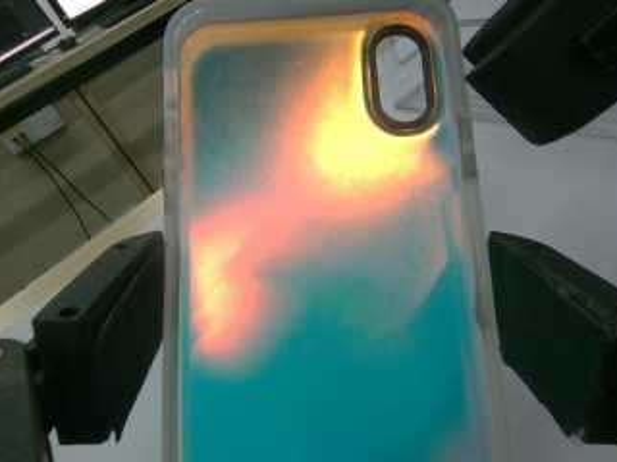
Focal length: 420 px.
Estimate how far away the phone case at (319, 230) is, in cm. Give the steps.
Real size ≈ 6.6 cm
Edge pixels: (166, 232), (478, 229)
Size in pixels = √((478 - 166)² + (232 - 229)²) = 312 px
Distance = focal length × real size / size in pixels = 420 × 6.6 / 312 = 8.9 cm
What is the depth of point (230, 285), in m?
0.09
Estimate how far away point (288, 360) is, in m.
0.09
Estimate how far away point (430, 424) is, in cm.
8.4
